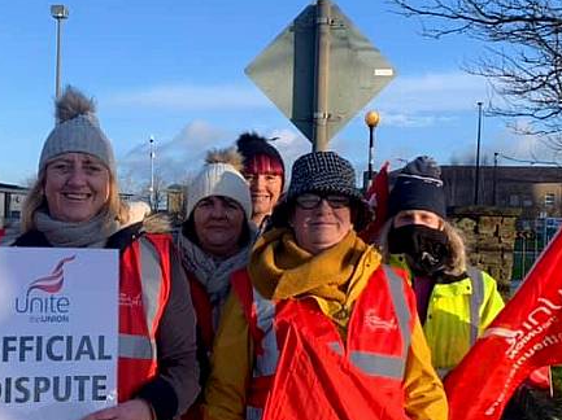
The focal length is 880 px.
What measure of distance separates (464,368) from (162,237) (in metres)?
1.15

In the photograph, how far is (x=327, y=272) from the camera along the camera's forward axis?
8.71 feet

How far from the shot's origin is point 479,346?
121 inches

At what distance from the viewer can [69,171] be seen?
2720mm

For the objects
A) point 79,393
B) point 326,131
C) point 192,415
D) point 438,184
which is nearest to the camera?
point 79,393

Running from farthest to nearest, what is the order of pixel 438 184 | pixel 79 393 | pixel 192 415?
pixel 438 184
pixel 192 415
pixel 79 393

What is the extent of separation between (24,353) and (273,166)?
1908 millimetres

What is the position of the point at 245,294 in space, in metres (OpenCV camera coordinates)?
(-0.11, 0.26, 2.73)

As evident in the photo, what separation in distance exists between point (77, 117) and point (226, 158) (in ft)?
2.84

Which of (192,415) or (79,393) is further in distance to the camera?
(192,415)

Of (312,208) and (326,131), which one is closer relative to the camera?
(312,208)

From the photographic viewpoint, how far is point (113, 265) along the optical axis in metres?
2.58

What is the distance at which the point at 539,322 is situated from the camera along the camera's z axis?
3.18 meters

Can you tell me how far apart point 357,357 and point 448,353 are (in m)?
0.66

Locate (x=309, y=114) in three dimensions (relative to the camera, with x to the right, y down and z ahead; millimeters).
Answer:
(188, -630, 5878)

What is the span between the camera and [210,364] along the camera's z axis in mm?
2744

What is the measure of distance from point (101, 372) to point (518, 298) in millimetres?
1513

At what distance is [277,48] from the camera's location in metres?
5.88

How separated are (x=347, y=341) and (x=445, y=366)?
0.68 meters

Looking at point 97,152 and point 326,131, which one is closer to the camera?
point 97,152

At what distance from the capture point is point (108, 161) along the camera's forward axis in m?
2.80

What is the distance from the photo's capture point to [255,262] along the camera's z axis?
2.76m

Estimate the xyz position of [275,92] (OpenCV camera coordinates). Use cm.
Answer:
(-4, -78, 589)
